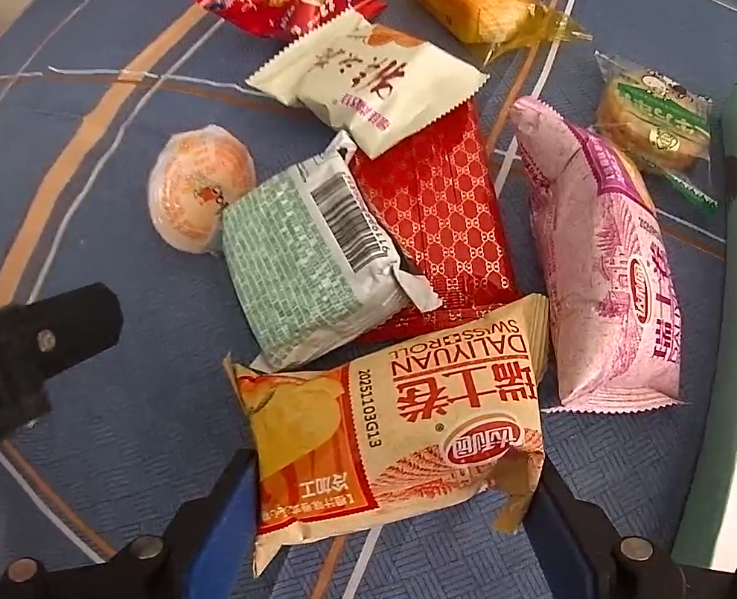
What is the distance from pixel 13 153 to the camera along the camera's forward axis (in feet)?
0.801

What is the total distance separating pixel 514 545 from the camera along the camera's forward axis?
12.5 centimetres

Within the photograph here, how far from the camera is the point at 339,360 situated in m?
0.151

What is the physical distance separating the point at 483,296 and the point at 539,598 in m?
0.103

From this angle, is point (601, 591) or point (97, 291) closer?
point (601, 591)

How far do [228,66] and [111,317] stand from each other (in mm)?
172

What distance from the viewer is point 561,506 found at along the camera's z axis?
8.4cm

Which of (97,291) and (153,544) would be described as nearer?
(153,544)

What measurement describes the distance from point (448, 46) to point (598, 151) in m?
0.121

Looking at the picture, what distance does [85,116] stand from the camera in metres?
0.236

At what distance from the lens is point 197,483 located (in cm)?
14.6

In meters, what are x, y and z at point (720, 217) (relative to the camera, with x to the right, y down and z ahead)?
(0.151, -0.039, 0.153)

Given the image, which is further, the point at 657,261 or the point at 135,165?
the point at 135,165

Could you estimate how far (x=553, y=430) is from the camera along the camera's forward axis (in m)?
0.136

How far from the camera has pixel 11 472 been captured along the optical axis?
15.8 cm

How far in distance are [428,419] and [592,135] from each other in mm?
104

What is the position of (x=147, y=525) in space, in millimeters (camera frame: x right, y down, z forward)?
(-84, 83, 142)
